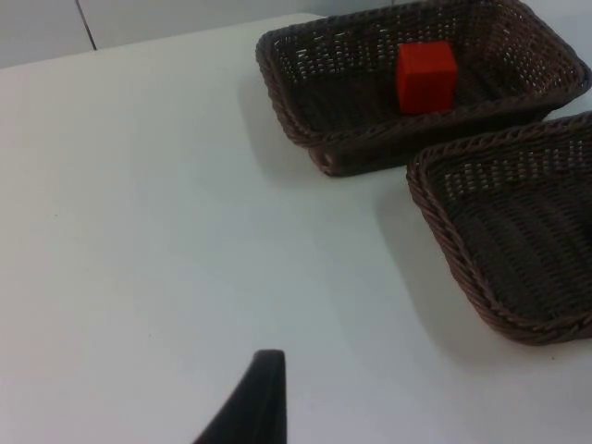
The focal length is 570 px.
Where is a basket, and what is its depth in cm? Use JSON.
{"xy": [327, 68], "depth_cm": 62.2}
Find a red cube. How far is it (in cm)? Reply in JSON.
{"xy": [426, 65], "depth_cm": 54.5}
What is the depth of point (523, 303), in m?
0.44
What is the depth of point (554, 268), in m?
0.46
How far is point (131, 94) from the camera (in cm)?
65.7
